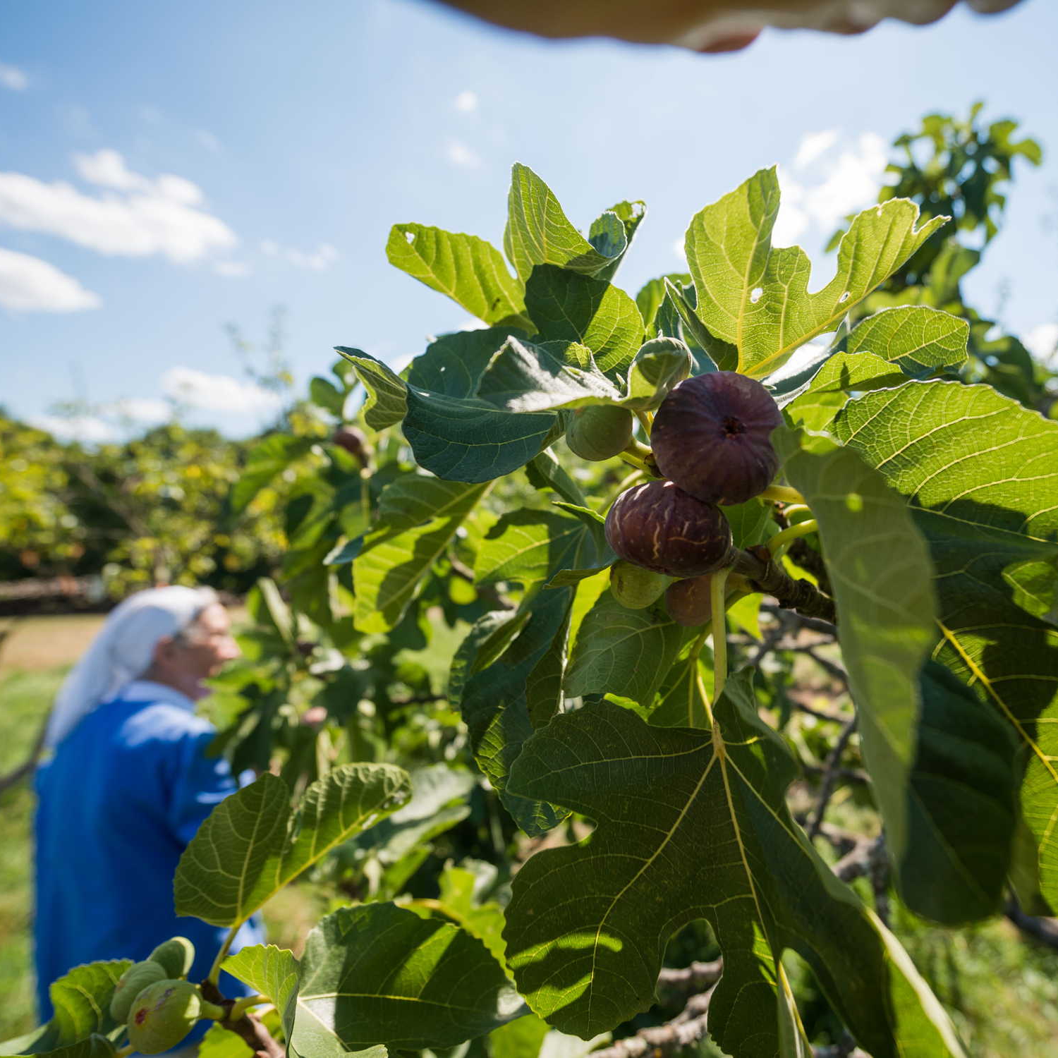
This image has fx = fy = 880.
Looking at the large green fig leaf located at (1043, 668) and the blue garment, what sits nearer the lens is the large green fig leaf.
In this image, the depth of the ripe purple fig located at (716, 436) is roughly 331mm.
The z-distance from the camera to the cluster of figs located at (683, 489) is 341mm.
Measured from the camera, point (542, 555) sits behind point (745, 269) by 109mm.
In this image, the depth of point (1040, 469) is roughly 314mm.
